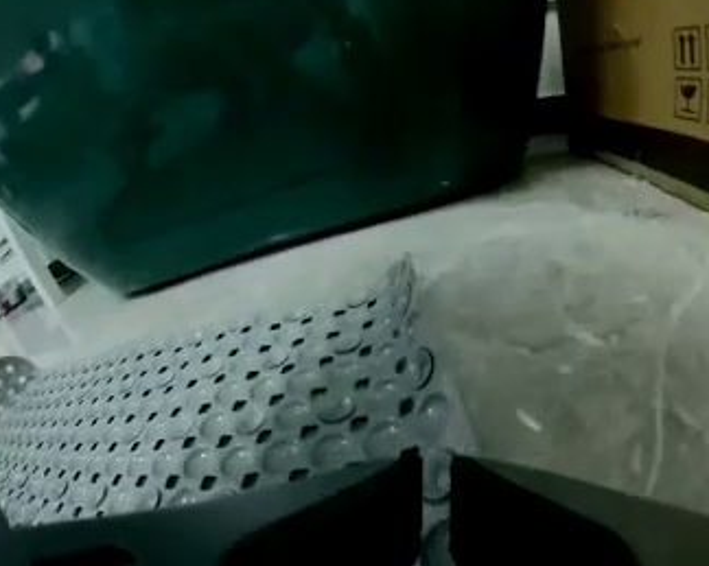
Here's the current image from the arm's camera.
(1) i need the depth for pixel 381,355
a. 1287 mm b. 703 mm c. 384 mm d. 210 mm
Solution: d.
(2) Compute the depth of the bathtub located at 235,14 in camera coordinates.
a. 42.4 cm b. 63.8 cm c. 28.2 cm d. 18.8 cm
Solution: c.
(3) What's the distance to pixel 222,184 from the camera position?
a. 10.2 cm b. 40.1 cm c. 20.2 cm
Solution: b.
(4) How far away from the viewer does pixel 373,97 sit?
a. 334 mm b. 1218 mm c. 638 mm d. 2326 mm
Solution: a.
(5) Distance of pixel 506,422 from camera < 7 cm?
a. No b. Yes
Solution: a.
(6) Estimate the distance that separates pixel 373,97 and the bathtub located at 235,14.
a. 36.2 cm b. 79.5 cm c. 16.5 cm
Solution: c.
